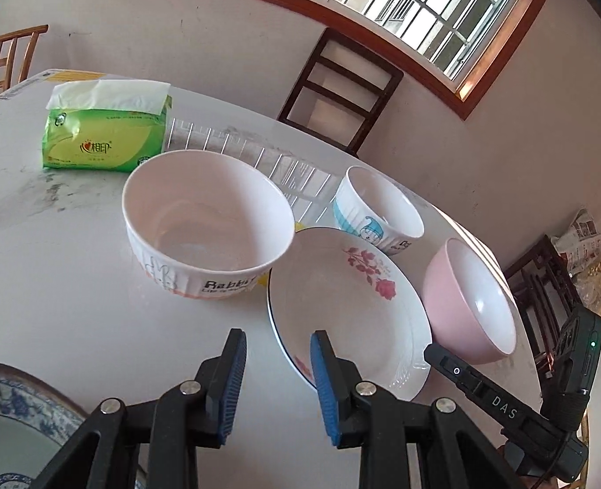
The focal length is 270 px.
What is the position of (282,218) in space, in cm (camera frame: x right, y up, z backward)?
(-1.2, 1.9, -19.1)

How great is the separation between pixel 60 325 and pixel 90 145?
0.159 m

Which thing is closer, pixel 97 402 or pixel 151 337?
pixel 97 402

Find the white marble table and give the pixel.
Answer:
(19, 269)

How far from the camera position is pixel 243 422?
13.7 centimetres

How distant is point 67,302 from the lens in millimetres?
126

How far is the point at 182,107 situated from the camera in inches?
14.24

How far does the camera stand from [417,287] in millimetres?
330

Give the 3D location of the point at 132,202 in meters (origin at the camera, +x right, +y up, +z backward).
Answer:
(-0.101, 0.027, -0.138)

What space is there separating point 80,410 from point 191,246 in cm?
14.7

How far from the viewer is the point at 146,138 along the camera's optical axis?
201 millimetres

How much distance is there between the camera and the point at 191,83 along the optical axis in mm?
828

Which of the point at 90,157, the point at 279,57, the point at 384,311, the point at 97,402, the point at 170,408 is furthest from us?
the point at 279,57

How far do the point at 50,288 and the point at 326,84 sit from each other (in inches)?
41.06

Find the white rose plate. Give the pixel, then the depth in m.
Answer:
(348, 304), 0.249 m

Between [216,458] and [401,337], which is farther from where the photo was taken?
[401,337]

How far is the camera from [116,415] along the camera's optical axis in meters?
0.053

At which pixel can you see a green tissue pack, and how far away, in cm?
(107, 133), 17.8 cm

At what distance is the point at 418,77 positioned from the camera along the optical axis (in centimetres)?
85.6

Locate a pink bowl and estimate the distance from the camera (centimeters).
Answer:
(471,295), 29.8 centimeters

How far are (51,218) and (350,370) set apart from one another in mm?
244
